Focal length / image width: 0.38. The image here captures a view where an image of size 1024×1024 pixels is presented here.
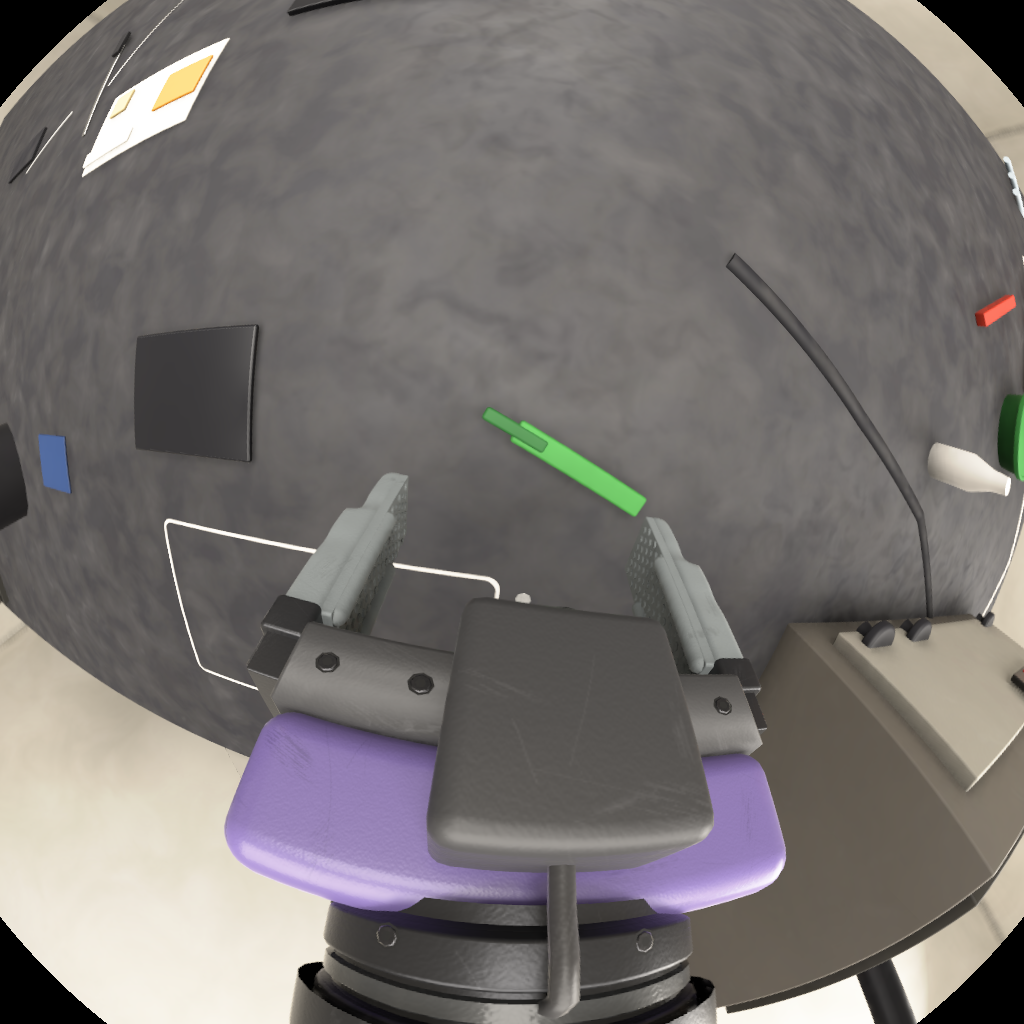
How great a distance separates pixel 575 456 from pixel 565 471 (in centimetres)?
1.0

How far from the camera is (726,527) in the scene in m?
0.241

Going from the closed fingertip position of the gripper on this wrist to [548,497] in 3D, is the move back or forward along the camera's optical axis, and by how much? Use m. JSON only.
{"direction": "forward", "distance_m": 0.074}

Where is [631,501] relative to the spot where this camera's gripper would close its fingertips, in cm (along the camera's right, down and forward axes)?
(6.7, -1.2, 7.1)

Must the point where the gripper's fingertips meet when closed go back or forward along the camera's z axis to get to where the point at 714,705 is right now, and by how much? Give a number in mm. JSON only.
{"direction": "back", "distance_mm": 91}

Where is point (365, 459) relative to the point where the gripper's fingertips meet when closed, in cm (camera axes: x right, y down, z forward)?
(-9.2, -3.7, 6.4)

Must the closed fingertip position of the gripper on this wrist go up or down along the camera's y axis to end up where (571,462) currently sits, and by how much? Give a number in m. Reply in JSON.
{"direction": "up", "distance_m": 0.033}

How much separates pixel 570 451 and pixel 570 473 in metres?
0.013

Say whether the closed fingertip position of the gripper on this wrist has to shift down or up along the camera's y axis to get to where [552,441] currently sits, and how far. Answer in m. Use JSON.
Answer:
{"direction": "up", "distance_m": 0.045}

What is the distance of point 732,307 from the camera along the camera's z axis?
0.195 m

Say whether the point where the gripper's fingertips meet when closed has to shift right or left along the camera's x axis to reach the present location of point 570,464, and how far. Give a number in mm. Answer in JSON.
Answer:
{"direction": "right", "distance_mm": 28}

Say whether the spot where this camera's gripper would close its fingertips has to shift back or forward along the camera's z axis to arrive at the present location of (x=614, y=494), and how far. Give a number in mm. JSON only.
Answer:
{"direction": "forward", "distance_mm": 69}

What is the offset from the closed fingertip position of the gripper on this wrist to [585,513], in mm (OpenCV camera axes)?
(40, -4, 78)

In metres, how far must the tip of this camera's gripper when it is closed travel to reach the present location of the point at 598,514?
0.092

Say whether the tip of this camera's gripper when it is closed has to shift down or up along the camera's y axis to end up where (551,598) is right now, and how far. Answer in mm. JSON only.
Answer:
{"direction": "down", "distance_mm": 52}

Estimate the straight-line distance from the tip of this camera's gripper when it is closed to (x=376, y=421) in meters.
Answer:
0.117

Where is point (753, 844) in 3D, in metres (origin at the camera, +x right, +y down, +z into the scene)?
(0.040, 0.056, 0.040)

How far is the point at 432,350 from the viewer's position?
0.669 ft

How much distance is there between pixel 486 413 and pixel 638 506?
10.5 centimetres

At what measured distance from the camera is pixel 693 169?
164 mm
